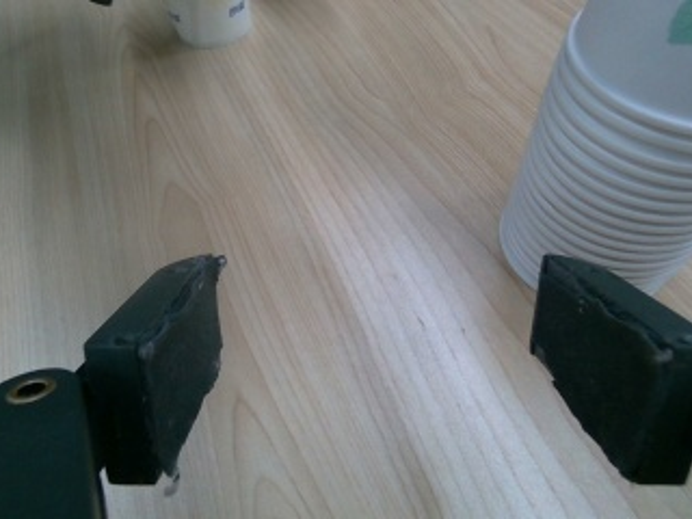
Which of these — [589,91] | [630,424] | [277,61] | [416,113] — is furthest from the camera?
[277,61]

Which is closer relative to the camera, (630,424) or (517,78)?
(630,424)

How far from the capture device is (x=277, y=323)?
0.202 metres

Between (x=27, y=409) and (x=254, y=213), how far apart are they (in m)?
0.183

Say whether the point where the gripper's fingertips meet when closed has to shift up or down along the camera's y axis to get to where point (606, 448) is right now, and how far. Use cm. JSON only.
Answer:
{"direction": "down", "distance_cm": 2.5}

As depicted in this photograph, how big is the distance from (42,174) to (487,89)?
0.262 meters

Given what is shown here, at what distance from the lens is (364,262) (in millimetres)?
217

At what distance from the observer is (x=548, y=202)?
169 mm

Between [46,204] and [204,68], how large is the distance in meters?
0.131

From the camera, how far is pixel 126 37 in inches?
13.12

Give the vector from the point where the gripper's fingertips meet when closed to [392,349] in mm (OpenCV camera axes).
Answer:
(12, 30, 81)

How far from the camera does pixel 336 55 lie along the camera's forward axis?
0.306 meters

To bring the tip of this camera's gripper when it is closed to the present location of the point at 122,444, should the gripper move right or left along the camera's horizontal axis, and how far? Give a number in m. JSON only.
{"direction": "left", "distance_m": 0.040}

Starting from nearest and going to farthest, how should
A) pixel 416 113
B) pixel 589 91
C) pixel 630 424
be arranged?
1. pixel 630 424
2. pixel 589 91
3. pixel 416 113

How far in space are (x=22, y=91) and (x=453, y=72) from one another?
0.921 ft

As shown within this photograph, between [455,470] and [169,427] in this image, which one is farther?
[455,470]

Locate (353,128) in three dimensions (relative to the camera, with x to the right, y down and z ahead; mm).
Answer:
(4, -74, 267)

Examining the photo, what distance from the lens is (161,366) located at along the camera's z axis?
6.9 centimetres

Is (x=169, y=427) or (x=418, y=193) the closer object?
(x=169, y=427)

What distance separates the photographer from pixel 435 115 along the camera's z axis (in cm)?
26.9

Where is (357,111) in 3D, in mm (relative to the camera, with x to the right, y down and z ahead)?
(7, -87, 274)

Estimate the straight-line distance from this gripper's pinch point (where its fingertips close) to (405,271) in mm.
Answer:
103

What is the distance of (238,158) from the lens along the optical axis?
0.259 metres

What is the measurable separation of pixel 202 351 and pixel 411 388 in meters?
0.115

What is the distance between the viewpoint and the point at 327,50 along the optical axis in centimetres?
30.9

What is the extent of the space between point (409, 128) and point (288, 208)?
85mm

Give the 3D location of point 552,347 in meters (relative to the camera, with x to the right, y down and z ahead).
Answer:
(0.041, 0.017, 0.093)
